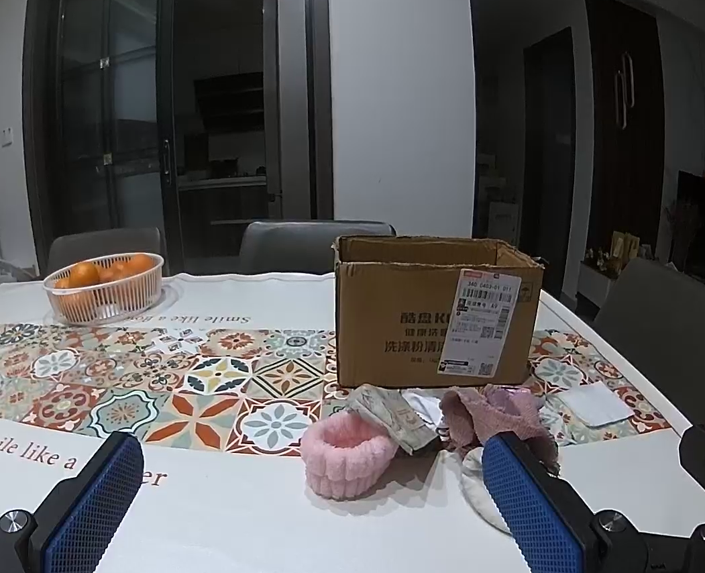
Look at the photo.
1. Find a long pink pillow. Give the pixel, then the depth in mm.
Not visible.
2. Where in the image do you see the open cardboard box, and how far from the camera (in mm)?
(435, 310), 440 millimeters
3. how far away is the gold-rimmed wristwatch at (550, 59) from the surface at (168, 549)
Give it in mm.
Gold-rimmed wristwatch not visible.
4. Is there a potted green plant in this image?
No.
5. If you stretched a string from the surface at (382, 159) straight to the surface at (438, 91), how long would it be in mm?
~377 millimeters.
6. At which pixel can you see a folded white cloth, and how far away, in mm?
(596, 404), 421 millimeters
